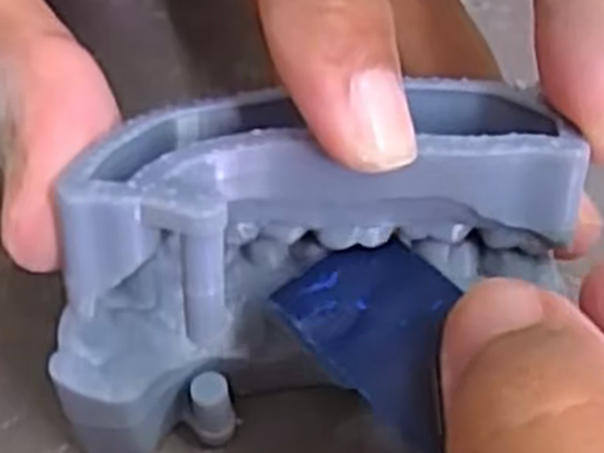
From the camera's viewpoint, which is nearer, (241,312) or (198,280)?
(198,280)

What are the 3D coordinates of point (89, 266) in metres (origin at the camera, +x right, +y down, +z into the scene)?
(-0.025, 0.005, 0.117)

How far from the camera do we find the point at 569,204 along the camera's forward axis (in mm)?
127

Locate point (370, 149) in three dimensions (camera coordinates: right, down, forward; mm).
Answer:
(8, -9, 116)

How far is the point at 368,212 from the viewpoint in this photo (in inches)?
5.15

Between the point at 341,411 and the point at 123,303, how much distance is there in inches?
1.45

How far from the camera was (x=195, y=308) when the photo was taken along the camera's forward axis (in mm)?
120

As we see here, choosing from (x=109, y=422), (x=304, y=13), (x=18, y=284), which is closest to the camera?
(x=304, y=13)

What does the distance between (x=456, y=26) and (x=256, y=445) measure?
69 millimetres

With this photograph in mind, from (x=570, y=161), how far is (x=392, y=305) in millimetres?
30

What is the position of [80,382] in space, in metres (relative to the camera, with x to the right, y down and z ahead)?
(-0.028, 0.020, 0.127)

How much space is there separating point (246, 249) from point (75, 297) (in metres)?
0.03

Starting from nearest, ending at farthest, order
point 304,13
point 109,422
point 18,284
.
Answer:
point 304,13 → point 109,422 → point 18,284

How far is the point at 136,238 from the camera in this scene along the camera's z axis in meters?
0.12

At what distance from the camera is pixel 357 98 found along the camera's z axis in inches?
4.51

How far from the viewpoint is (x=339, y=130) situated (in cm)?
11.6

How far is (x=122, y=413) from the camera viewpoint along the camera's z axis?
13.0 cm

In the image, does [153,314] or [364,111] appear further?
[153,314]

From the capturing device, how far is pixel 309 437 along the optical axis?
148 millimetres

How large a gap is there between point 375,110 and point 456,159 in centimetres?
1.4

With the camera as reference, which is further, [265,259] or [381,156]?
[265,259]

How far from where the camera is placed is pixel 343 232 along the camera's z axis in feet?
0.44

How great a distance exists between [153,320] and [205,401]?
1.3 centimetres
